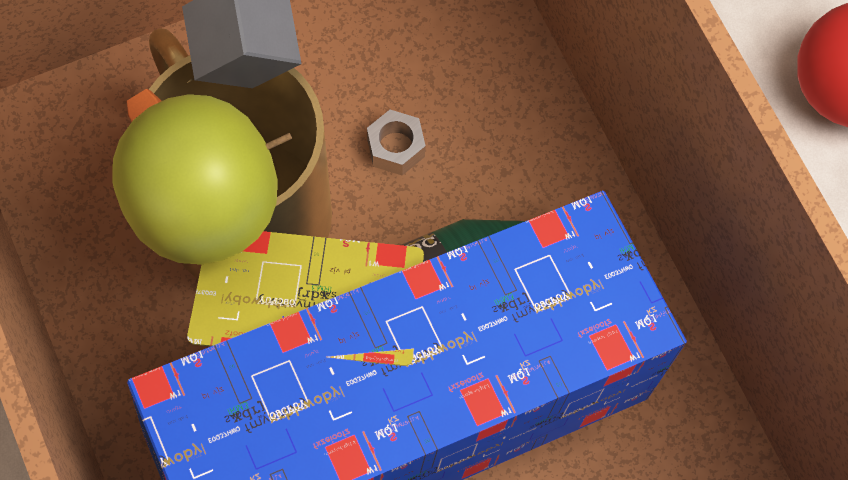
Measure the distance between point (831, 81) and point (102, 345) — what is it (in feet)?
1.19

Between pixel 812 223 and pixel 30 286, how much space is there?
0.36 metres

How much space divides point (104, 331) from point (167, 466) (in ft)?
0.56

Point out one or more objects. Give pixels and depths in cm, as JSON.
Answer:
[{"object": "nut", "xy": [396, 126], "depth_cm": 75.3}, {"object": "box", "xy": [471, 382], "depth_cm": 58.7}]

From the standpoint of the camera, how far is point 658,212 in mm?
731

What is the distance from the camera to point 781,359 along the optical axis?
654mm

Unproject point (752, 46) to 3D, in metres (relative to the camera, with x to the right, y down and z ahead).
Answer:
(0.166, -0.098, 0.783)

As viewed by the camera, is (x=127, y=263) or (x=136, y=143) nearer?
(x=136, y=143)

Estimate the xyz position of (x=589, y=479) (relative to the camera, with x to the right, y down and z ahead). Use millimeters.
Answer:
(75, 108, 702)

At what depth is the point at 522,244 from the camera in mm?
612

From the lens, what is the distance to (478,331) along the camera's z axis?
59.6 centimetres

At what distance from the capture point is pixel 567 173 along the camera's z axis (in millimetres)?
754

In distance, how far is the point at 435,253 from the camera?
0.68 meters

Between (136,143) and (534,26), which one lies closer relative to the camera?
(136,143)

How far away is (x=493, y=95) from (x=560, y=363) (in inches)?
8.34

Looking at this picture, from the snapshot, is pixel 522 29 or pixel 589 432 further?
pixel 522 29

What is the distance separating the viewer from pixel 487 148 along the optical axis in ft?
2.49

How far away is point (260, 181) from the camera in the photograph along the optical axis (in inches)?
22.54
